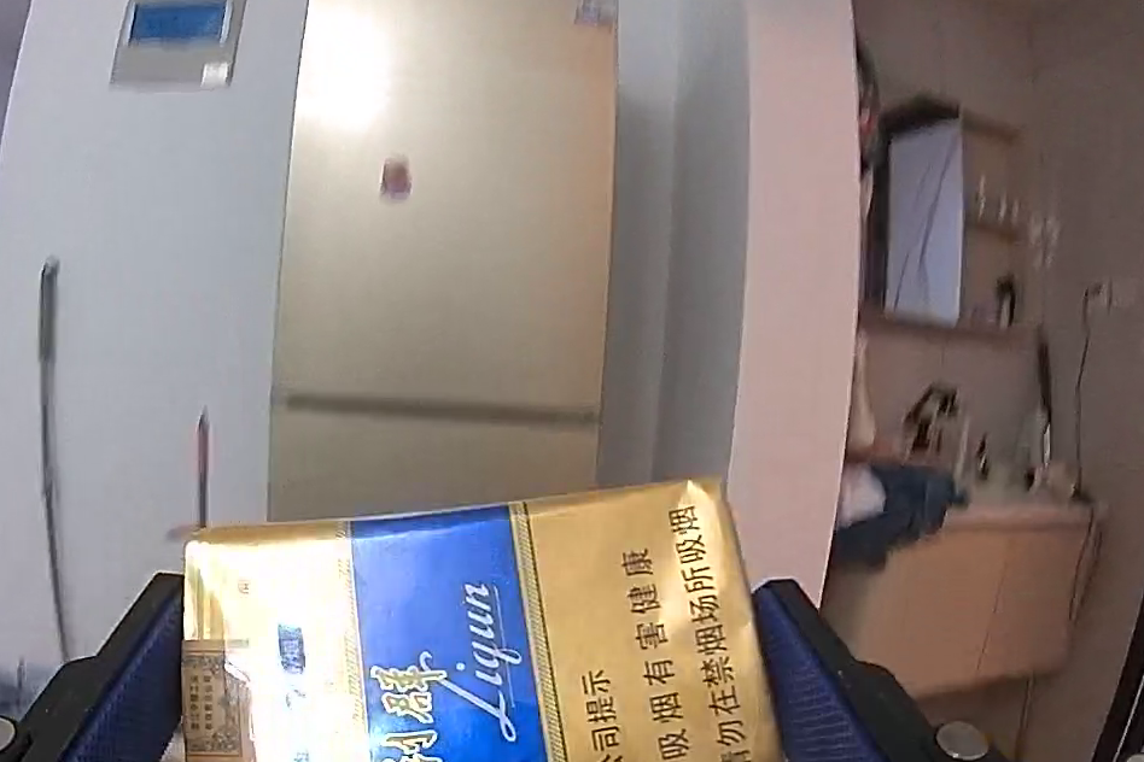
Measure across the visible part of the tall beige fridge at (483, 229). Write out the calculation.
Physical size ~ 50.9 cm
Endpoints: (285, 218), (609, 237)
Size in the image = sqrt((609 - 285)**2 + (237 - 218)**2) = 325 px
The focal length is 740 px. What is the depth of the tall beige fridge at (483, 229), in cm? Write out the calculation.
Distance = focal length * physical size / size in the image = 740 * 50.9 / 325 = 115.9 cm
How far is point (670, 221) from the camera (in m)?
1.659
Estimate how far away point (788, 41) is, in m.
1.200
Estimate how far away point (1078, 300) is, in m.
1.523
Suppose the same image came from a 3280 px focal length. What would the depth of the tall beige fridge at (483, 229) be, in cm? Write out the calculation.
Distance = focal length * physical size / size in the image = 3280 * 50.9 / 325 = 513.7 cm
